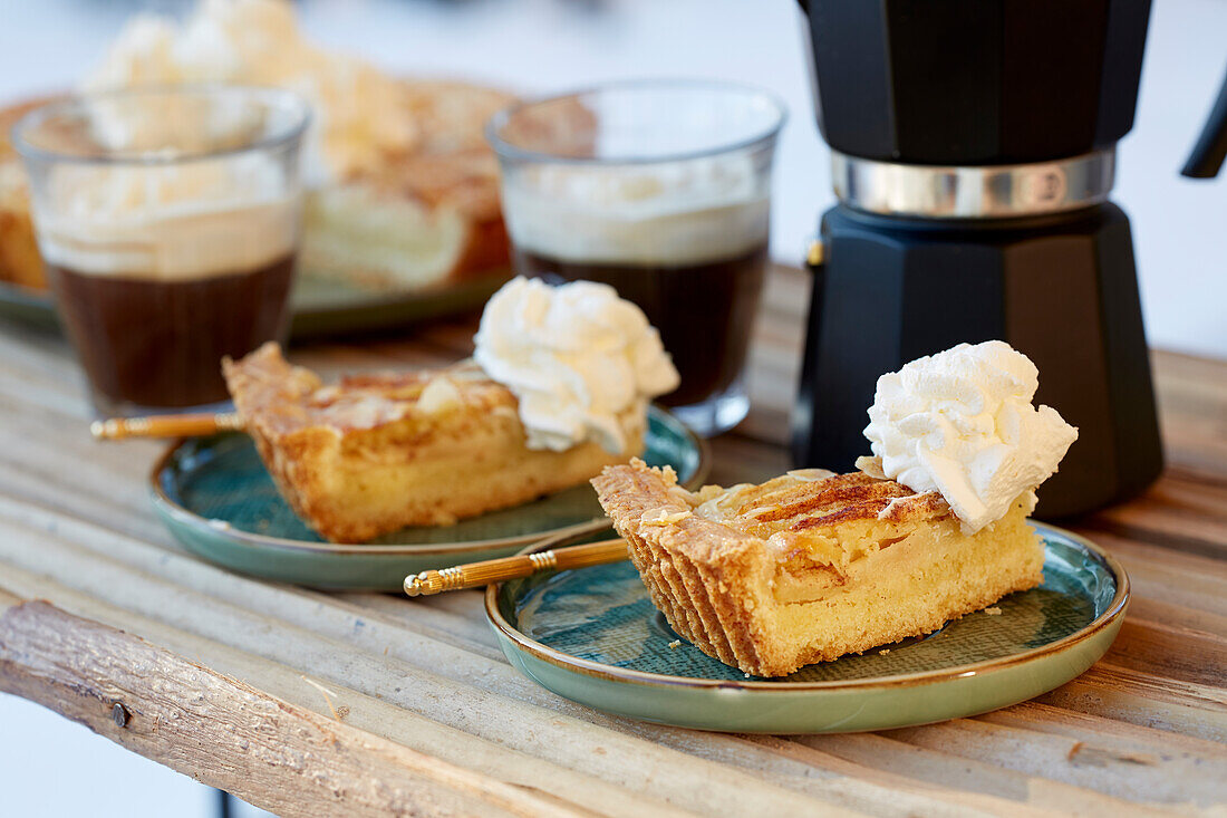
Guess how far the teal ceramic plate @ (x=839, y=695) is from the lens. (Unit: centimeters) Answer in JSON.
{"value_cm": 45.9}
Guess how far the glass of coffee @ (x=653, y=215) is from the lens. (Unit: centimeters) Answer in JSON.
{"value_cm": 63.9}
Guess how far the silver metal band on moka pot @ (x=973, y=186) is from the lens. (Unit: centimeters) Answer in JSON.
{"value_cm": 55.3}
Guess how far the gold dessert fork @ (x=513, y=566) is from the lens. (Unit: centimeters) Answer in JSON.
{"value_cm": 51.2}
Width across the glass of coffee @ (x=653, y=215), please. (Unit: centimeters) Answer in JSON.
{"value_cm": 9.6}
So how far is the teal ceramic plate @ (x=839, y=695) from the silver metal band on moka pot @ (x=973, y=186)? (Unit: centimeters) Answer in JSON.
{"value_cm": 16.2}
